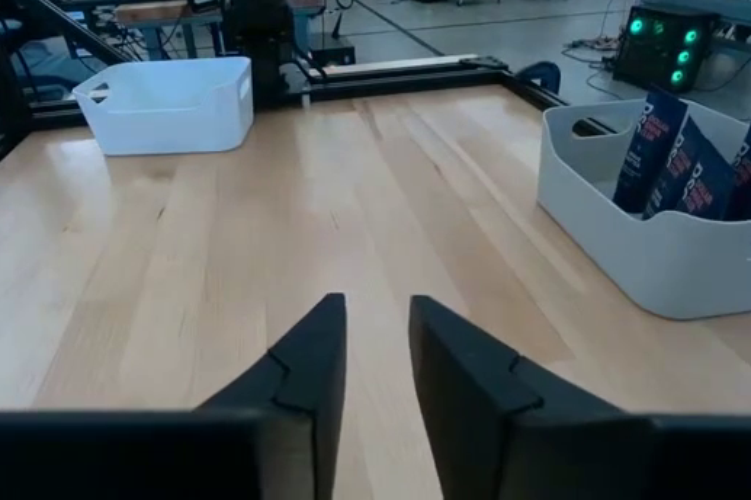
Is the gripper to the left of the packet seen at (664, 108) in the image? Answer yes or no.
Yes.
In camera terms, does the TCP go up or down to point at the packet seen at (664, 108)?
Up, toward the packet seen at (664, 108).
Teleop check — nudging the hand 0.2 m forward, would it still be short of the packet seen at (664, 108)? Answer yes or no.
Yes.
